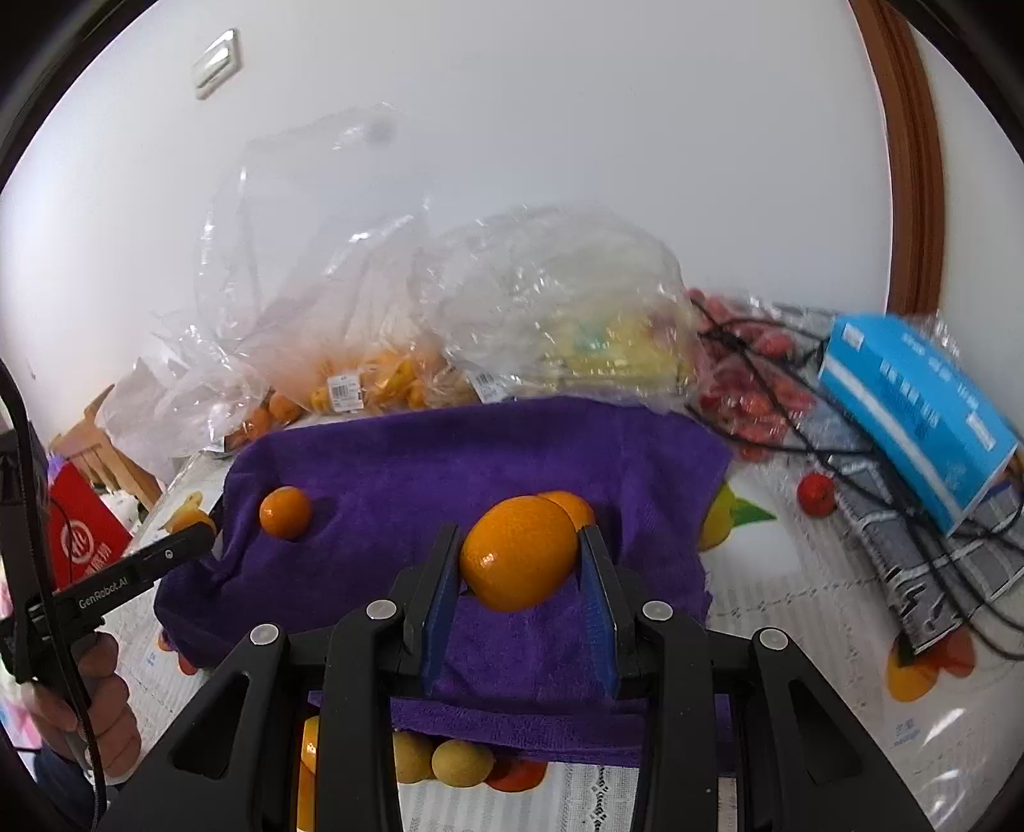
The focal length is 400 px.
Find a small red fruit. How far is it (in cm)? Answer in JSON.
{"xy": [816, 492], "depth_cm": 17.7}
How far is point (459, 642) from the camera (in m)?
0.174
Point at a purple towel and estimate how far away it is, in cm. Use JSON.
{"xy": [517, 683], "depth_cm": 15.2}
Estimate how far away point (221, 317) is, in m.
0.183
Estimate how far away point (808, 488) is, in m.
0.181
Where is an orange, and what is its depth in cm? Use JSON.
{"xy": [517, 555], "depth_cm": 10.1}
